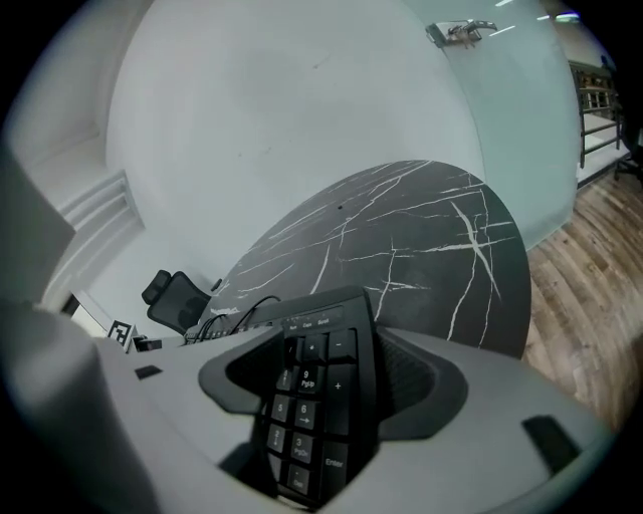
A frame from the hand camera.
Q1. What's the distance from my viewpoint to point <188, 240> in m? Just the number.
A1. 1.048

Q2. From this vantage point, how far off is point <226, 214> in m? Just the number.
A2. 0.812

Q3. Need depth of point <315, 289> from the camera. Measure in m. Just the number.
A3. 0.189

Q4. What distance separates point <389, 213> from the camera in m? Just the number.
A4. 0.215

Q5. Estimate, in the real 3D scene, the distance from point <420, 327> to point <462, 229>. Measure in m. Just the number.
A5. 0.108

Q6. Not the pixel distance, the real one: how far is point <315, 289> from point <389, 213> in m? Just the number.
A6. 0.155

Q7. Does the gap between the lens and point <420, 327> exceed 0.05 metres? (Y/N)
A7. Y

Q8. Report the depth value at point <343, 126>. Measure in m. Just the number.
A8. 0.463

